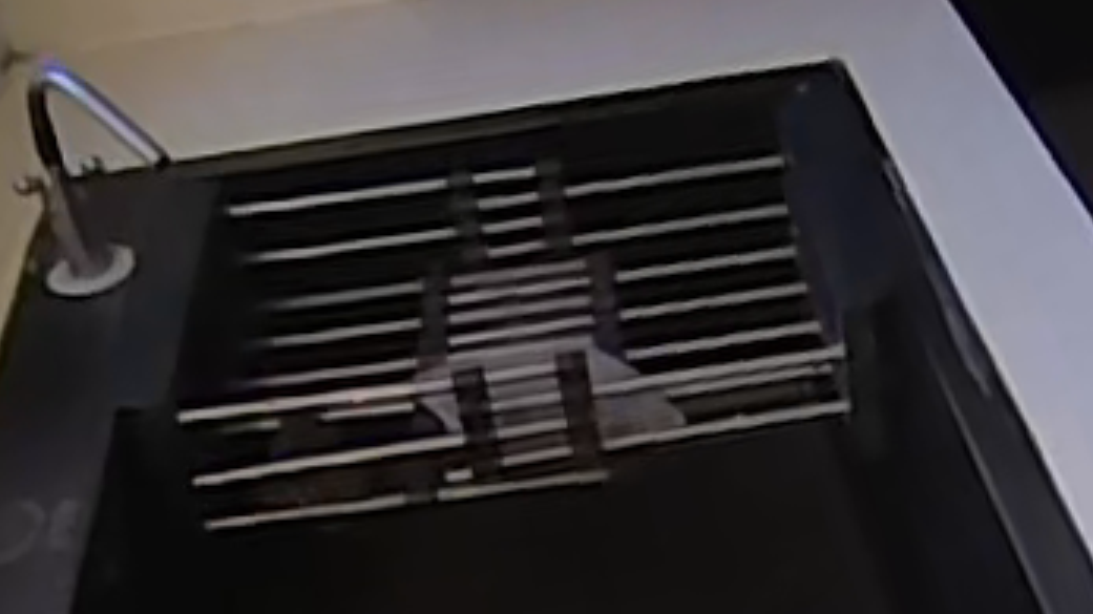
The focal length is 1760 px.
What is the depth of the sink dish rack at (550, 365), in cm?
90.4
